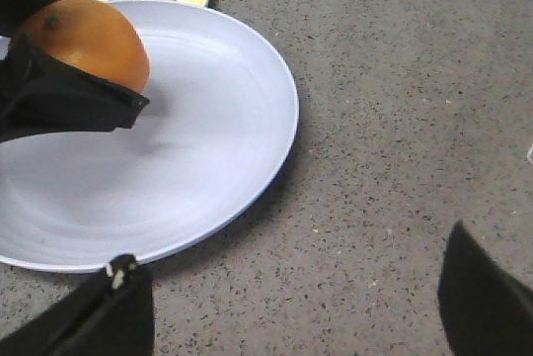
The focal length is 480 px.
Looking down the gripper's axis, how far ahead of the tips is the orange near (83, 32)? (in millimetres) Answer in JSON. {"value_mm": 161}
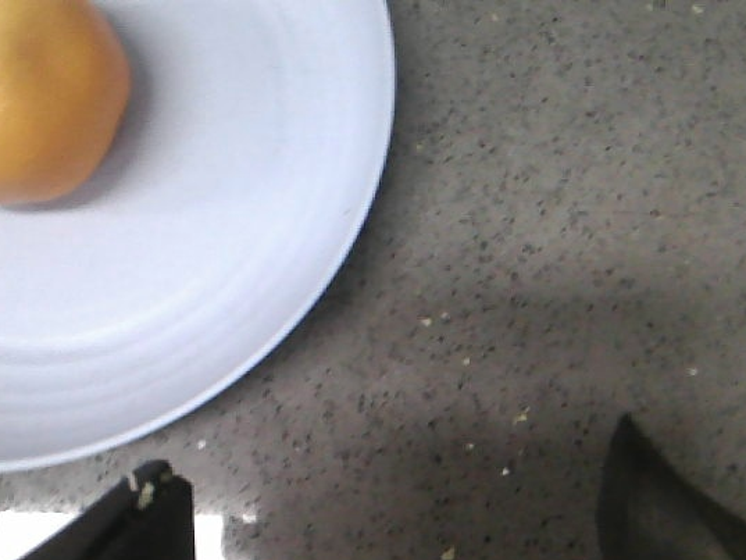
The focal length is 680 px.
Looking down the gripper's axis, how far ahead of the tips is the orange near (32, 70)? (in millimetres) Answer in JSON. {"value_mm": 95}
